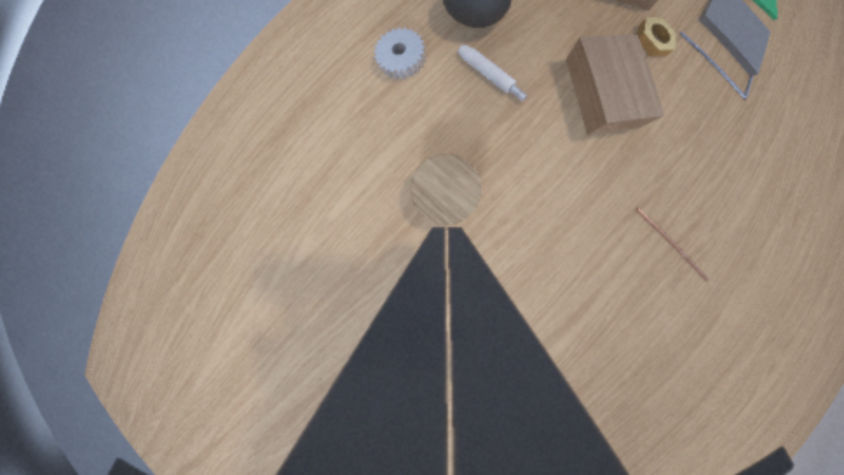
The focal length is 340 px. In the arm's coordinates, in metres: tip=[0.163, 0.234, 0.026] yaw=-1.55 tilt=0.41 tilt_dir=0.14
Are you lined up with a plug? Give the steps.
Plug: pixel (490, 72)
Where the gripper would land: (452, 229)
Error right in the image ≈ 0.026 m
Error up in the image ≈ 0.093 m
Image right, in the arm's axes = (cos(yaw), sin(yaw)) = (cos(-1.55), sin(-1.55)) = (0.021, -1.000)
Image up, in the arm's axes = (-sin(yaw), cos(yaw)) = (1.000, 0.021)
Move = error right * image right + error up * image up = 0.026 * (0.021, -1.000) + 0.093 * (1.000, 0.021) = (0.094, -0.024) m
New position = tip + move = (0.163, 0.234) + (0.094, -0.024) = (0.257, 0.210) m
Distance to move = sqrt(0.094^2 + (-0.024)^2) = 0.097 m
Lined up (within 0.02 m)? 0.097 >= 0.02, so no
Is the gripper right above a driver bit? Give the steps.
Driver bit: pixel (672, 243)
Where the gripper would land: (452, 229)
Error right in the image ≈ 0.147 m
Error up in the image ≈ -0.013 m
Image right, in the arm's axes = (cos(yaw), sin(yaw)) = (cos(-1.55), sin(-1.55)) = (0.021, -1.000)
Image up, in the arm's axes = (-sin(yaw), cos(yaw)) = (1.000, 0.021)
Move = error right * image right + error up * image up = 0.147 * (0.021, -1.000) + (-0.013) * (1.000, 0.021) = (-0.010, -0.147) m
New position = tip + move = (0.163, 0.234) + (-0.010, -0.147) = (0.153, 0.087) m
Distance to move = sqrt((-0.010)^2 + (-0.147)^2) = 0.147 m
Lined up (within 0.02 m)? 0.147 >= 0.02, so no
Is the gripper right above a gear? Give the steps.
Gear: pixel (398, 46)
Where the gripper would land: (452, 229)
Error right in the image ≈ -0.030 m
Error up in the image ≈ 0.115 m
Image right, in the arm's axes = (cos(yaw), sin(yaw)) = (cos(-1.55), sin(-1.55)) = (0.021, -1.000)
Image up, in the arm's axes = (-sin(yaw), cos(yaw)) = (1.000, 0.021)
Move = error right * image right + error up * image up = -0.030 * (0.021, -1.000) + 0.115 * (1.000, 0.021) = (0.114, 0.032) m
New position = tip + move = (0.163, 0.234) + (0.114, 0.032) = (0.277, 0.266) m
Distance to move = sqrt(0.114^2 + 0.032^2) = 0.118 m
Lined up (within 0.02 m)? 0.118 >= 0.02, so no
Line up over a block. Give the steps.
Block: pixel (612, 82)
Where the gripper would land: (452, 229)
Error right in the image ≈ 0.093 m
Error up in the image ≈ 0.080 m
Image right, in the arm's axes = (cos(yaw), sin(yaw)) = (cos(-1.55), sin(-1.55)) = (0.021, -1.000)
Image up, in the arm's axes = (-sin(yaw), cos(yaw)) = (1.000, 0.021)
Move = error right * image right + error up * image up = 0.093 * (0.021, -1.000) + 0.080 * (1.000, 0.021) = (0.082, -0.091) m
New position = tip + move = (0.163, 0.234) + (0.082, -0.091) = (0.245, 0.143) m
Distance to move = sqrt(0.082^2 + (-0.091)^2) = 0.122 m
Lined up to begin with (within 0.02 m)? 0.122 >= 0.02, so no
